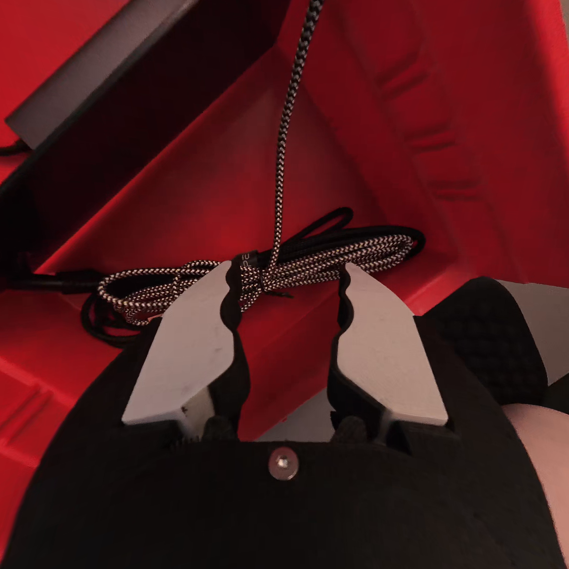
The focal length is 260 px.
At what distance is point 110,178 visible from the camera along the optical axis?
0.376 feet

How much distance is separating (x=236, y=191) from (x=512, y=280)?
0.473ft

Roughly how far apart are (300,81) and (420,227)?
0.329 feet

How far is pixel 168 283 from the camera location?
14.4 centimetres

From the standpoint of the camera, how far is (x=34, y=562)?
0.142 feet

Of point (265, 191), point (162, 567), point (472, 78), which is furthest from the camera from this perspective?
point (265, 191)

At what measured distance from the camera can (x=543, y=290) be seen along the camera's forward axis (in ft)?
0.688

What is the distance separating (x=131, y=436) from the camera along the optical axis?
0.194 feet

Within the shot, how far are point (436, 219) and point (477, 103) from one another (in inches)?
2.32

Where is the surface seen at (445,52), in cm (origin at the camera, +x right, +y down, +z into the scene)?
(4.5, -6.4, 7.0)

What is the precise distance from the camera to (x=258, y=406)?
157 millimetres

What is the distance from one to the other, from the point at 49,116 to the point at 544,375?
379mm

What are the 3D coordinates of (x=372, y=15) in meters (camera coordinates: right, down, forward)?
(0.027, -0.083, 0.079)

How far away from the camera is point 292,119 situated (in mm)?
141

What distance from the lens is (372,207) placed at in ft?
0.533

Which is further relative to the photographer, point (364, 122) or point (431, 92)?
point (364, 122)

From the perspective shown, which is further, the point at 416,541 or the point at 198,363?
the point at 198,363
